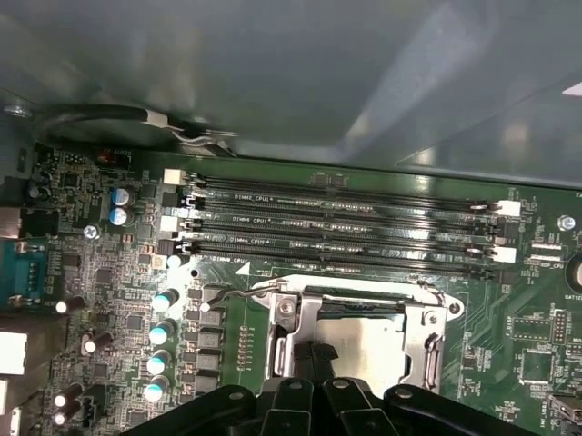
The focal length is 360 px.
**Question:** Depth reading at the cpu cover at (427, 331) (inches)?
**Answer:** about 6.7 in

**Question:** Where along the depth axis is the green motherboard at (119, 273), counting from the camera (inches)?
**Answer:** about 6.7 in

**Question:** How far is the point at (390, 411) from me, looking through this camera (inches)?
**Answer:** about 4.1 in

**Question:** Along the viewing direction, how far away is the point at (125, 162) (inches)?
**Answer:** about 6.7 in

**Question:** Estimate, in the real 3D scene, the distance from the green motherboard at (119, 273) to the point at (125, 162). (Unit: inches)
**Answer:** about 2.1 in

